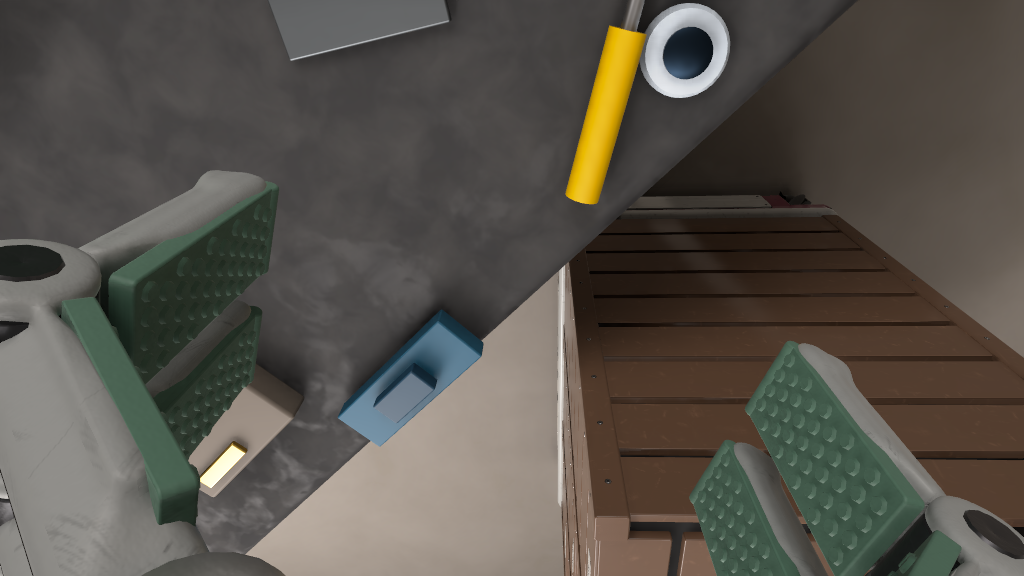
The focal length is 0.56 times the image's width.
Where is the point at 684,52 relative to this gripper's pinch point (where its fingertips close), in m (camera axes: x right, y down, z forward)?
(0.126, -0.188, 0.291)

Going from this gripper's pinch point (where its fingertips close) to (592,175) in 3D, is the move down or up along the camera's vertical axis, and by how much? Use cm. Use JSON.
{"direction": "up", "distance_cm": 10.5}

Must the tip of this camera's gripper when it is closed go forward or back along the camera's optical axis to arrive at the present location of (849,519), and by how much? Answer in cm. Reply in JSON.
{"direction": "back", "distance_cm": 3.6}

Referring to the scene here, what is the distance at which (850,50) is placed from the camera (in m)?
1.094

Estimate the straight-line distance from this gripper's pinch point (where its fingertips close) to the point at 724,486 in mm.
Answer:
59

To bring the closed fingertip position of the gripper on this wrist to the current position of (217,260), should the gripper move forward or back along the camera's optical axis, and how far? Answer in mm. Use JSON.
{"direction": "back", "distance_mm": 35}

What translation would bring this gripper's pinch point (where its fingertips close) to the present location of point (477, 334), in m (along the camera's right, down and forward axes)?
(-0.033, 0.029, 0.434)

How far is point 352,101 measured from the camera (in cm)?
47.1

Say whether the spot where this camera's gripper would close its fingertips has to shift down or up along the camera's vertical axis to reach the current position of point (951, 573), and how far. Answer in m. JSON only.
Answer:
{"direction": "down", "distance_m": 0.022}

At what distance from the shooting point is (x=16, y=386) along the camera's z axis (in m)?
0.064

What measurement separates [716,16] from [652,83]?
0.062 meters

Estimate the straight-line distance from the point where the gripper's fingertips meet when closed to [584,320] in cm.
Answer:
63.4

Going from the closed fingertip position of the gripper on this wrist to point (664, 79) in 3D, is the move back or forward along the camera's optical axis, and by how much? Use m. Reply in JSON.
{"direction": "forward", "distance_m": 0.308}

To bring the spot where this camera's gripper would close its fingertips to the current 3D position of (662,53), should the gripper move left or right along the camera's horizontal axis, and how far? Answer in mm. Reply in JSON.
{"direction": "right", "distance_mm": 112}

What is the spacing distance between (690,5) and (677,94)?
6.1 cm

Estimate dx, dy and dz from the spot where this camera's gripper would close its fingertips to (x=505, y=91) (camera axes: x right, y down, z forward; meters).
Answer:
(-0.005, -0.171, 0.328)

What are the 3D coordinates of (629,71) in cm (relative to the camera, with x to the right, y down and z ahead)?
(8.6, -15.8, 42.8)

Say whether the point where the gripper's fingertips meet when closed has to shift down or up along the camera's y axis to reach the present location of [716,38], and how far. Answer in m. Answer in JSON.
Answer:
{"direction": "up", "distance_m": 0.199}

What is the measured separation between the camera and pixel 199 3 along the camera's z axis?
1.454 ft

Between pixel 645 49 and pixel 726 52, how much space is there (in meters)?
0.060
